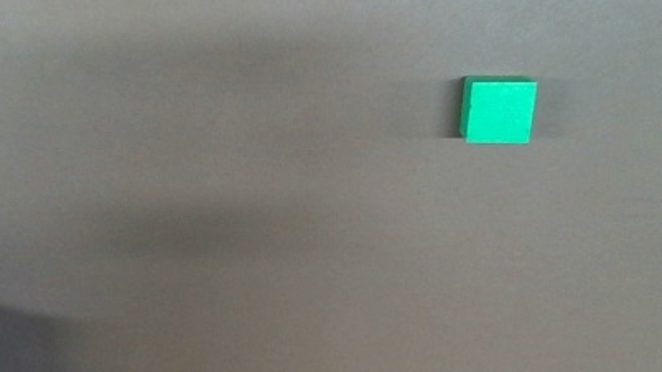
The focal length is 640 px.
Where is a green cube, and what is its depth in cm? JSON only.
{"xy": [499, 102], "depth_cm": 36.0}
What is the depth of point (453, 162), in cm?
40.9
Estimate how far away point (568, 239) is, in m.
0.415
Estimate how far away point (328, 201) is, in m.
0.435
